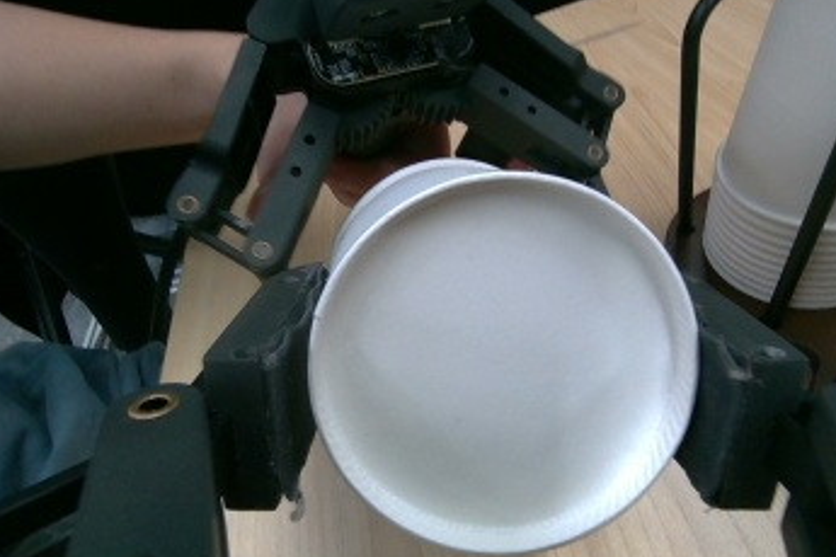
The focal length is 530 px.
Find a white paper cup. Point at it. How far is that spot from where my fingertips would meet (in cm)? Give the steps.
Where the fingertips would meet: pixel (476, 304), depth ≈ 11.2 cm
White paper cup: pixel (505, 371), depth ≈ 8.0 cm
Ahead = object depth − fingertip depth = 8.0 − 11.2 = -3.2 cm
Right of the fingertips ≈ 0.2 cm
Down from the fingertips ≈ 0.8 cm
Total distance = √(ahead² + right² + down²) = √((-3.2)² + 0.2² + 0.8²) = 3.3 cm
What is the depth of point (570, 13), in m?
0.483
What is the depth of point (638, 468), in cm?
7.8
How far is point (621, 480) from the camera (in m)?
0.078
